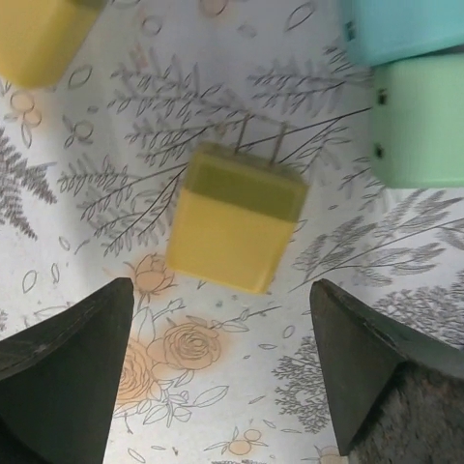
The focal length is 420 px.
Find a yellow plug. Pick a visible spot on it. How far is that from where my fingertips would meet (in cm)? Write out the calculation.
Where the fingertips would meet: at (221, 288), depth ≈ 14.9 cm
Yellow plug: at (244, 193), depth ≈ 13.7 cm
Forward = object depth - fingertip depth = 13.7 - 14.9 = -1.2 cm
Right of the fingertips ≈ 0.8 cm
Down from the fingertips ≈ -3.2 cm
Straight-line distance = √(forward² + right² + down²) = √((-1.2)² + 0.8² + (-3.2)²) = 3.5 cm
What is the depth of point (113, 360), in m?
0.125
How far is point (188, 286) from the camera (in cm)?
18.1
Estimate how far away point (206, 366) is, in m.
0.196
